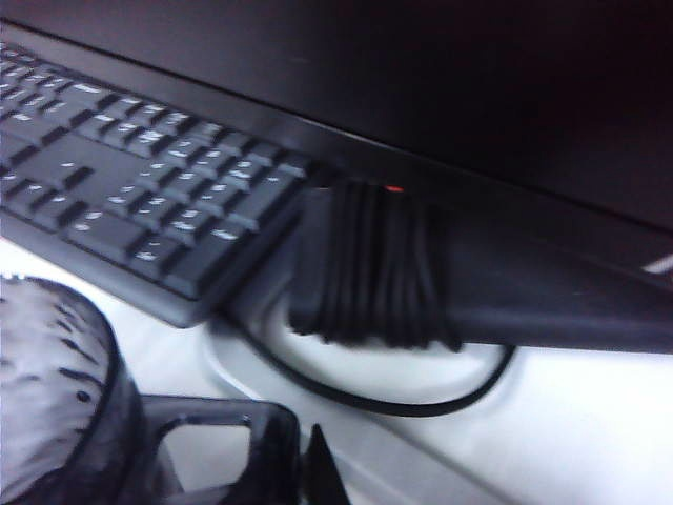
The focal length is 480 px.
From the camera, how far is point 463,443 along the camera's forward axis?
16.4cm

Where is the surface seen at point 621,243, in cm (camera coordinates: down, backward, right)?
(-0.2, -10.4, 6.1)

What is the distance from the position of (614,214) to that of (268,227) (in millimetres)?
139

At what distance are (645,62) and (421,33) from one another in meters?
0.040

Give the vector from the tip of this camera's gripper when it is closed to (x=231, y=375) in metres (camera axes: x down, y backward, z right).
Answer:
(0.011, -0.089, -0.034)

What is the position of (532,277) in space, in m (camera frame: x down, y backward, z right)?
(0.009, -0.172, 0.068)

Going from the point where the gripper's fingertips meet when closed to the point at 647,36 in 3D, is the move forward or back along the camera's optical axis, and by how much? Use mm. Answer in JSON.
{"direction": "back", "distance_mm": 21}

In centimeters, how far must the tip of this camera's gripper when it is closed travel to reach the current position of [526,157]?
7.5

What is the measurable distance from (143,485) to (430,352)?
0.127 m

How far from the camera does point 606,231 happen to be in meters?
0.105

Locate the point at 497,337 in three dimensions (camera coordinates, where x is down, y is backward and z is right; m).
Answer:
(0.031, -0.173, 0.056)

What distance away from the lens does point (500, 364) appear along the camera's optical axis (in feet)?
0.587

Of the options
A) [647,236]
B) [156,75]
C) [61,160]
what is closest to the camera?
[647,236]

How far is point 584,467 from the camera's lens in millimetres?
159

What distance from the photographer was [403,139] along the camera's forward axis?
0.120 meters

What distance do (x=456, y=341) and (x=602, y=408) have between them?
0.184ft

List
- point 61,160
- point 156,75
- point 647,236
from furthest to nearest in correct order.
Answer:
point 61,160
point 156,75
point 647,236

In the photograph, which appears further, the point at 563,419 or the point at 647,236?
the point at 563,419

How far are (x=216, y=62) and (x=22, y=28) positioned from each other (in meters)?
0.117

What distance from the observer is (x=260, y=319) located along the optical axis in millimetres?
195

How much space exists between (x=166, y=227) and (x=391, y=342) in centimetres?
10.8

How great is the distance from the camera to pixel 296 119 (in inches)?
5.39

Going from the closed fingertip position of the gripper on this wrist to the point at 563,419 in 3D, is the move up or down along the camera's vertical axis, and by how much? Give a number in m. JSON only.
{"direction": "down", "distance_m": 0.022}

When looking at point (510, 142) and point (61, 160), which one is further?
point (61, 160)

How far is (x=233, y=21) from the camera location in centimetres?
12.4

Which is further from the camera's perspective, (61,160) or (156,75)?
(61,160)

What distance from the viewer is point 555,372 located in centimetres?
18.1
